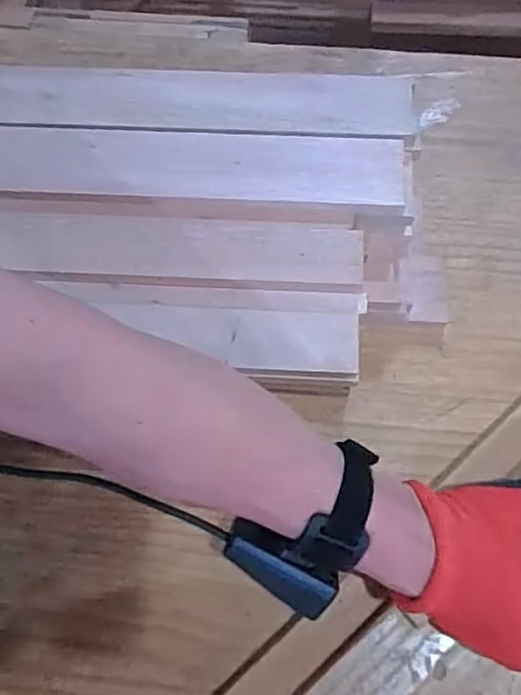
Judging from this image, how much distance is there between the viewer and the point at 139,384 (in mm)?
291

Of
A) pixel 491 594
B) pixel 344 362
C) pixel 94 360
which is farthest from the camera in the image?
pixel 344 362

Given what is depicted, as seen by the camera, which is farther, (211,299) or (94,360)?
(211,299)

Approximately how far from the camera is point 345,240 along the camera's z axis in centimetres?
43.2

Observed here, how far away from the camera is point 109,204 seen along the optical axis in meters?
0.446

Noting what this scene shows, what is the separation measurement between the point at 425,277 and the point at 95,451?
30.2 centimetres

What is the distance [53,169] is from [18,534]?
26.5 cm

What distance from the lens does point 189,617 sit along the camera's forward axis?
434 millimetres

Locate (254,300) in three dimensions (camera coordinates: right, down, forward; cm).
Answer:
(-0.4, -3.6, 43.3)

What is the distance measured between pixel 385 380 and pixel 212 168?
214mm

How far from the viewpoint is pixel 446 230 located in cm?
51.8

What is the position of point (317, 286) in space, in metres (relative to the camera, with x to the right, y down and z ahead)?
(0.042, -0.046, 0.428)

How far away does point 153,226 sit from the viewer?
1.446 feet

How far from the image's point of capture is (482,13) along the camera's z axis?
88.6cm

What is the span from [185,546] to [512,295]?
32.6 cm

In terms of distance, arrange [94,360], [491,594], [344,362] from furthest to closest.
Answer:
1. [344,362]
2. [491,594]
3. [94,360]

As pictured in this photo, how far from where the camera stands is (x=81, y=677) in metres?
0.425

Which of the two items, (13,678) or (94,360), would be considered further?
(13,678)

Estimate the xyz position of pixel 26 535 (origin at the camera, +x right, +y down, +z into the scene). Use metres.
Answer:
(-0.164, 0.128, 0.453)

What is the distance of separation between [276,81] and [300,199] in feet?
0.373

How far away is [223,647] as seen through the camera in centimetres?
42.7

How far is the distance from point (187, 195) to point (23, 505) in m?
0.255

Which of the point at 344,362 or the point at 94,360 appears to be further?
the point at 344,362
